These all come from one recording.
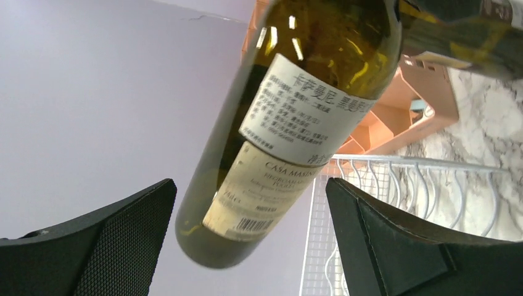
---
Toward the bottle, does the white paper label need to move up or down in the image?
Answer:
Up.
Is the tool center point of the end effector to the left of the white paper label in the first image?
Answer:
Yes.
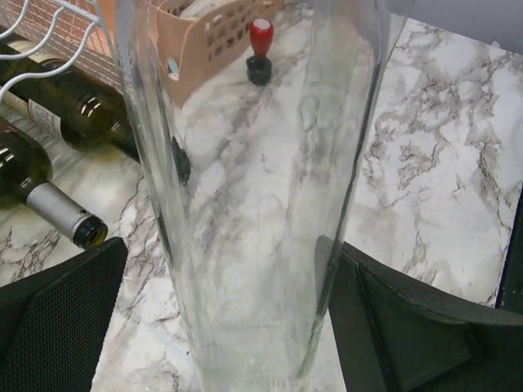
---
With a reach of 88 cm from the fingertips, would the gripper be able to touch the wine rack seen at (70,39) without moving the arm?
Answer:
Yes.
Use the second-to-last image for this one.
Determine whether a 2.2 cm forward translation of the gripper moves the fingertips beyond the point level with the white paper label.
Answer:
Yes.
